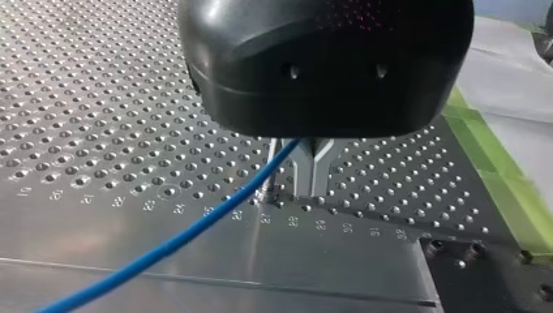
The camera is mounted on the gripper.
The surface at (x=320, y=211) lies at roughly 293 millimetres from the camera.
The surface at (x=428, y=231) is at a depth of 297 millimetres.
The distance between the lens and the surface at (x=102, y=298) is 215 millimetres.
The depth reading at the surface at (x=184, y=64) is 433 millimetres.
